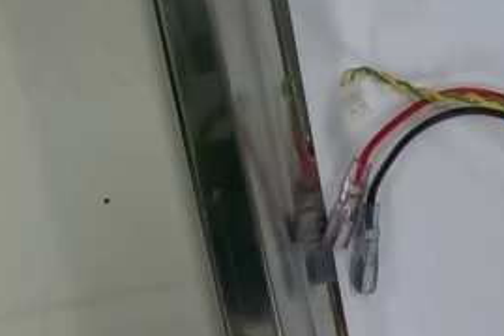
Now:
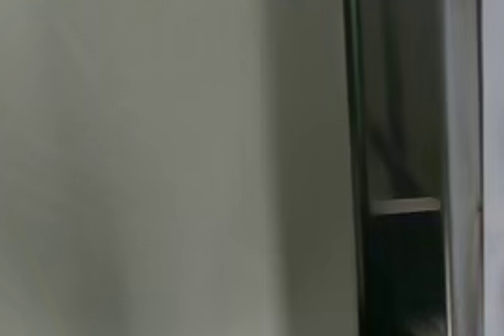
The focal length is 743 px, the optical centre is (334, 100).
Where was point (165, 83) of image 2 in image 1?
[81, 8]
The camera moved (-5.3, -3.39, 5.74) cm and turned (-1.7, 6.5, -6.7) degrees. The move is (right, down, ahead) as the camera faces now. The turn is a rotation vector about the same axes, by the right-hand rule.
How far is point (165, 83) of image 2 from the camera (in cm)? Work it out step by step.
Same point in image 1: (81, 8)
Lens distortion: small
With the camera's turn undone = (81, 8) rotated by (1.7, -6.5, 6.7) degrees = (-4, -55)
Parallax in x = -4 - 165 = -169 px
Pixels from centre = -4 - 334 = -338 px
Depth = (focal length * move right - pixels from centre * move ahead) / parallax = (743 * (-5.3) - (-338) * 5.74) / (-169) = (-3937.9 - (-1940.12)) / (-169) = -1997.78 / (-169) = 11.8 cm
